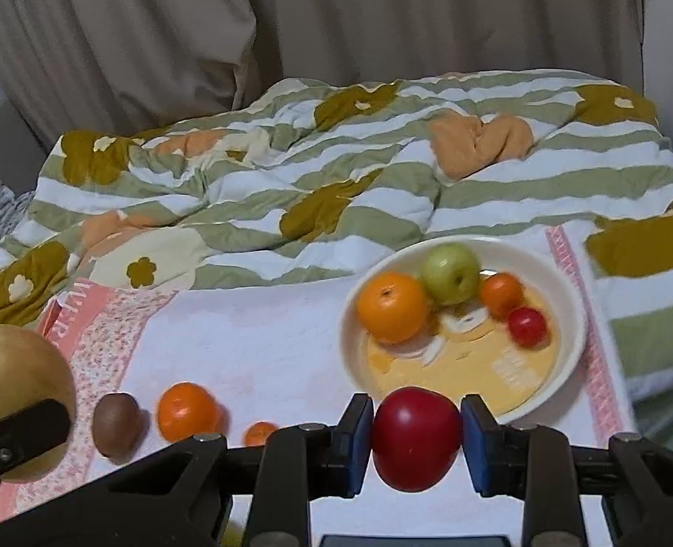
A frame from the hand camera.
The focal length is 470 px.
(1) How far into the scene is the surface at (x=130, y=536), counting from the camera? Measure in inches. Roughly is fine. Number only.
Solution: 2
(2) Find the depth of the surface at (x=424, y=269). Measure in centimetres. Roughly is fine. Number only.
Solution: 40
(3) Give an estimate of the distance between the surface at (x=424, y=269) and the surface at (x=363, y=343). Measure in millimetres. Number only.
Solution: 82
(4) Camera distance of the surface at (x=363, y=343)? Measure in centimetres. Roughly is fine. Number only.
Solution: 41
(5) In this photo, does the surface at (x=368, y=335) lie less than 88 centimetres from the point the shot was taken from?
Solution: Yes.
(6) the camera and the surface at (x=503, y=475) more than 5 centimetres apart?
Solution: Yes.
